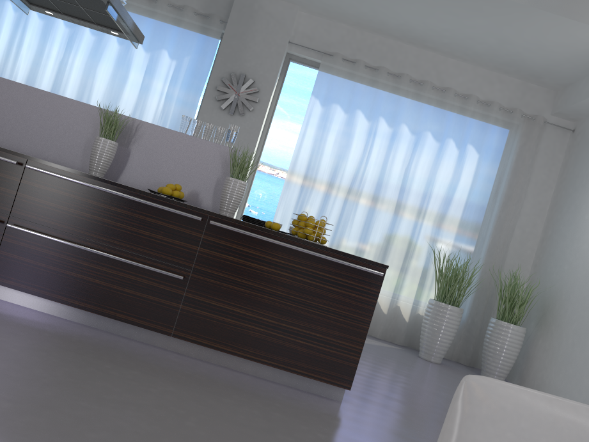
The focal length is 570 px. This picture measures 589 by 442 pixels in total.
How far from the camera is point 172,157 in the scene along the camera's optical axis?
3782 mm

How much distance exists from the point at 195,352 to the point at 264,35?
450 centimetres

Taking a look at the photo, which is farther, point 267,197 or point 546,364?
point 267,197

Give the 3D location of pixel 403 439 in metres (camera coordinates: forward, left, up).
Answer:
(2.97, -0.57, -1.15)

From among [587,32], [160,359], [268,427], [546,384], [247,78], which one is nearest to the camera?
[268,427]

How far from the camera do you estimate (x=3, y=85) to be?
3769 millimetres

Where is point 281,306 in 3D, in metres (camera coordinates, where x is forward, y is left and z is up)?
(3.30, 0.07, -0.50)

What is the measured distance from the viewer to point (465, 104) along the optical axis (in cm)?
681

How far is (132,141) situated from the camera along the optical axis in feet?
12.4

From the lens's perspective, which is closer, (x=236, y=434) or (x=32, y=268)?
(x=236, y=434)

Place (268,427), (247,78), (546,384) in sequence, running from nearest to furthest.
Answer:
(268,427) → (546,384) → (247,78)

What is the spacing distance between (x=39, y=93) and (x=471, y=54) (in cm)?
482

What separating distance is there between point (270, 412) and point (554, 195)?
5.35 m

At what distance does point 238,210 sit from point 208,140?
10.2 ft

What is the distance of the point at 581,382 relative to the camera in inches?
203

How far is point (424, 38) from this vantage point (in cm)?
655

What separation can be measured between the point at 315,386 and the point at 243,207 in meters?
3.81

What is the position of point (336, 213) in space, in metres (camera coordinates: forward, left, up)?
(6.72, -0.50, 0.09)

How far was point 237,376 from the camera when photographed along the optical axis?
3.22m

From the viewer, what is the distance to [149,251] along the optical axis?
329cm

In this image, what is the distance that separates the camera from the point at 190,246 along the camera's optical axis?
3298mm

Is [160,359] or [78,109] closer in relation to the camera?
[160,359]

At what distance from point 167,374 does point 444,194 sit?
4.70m
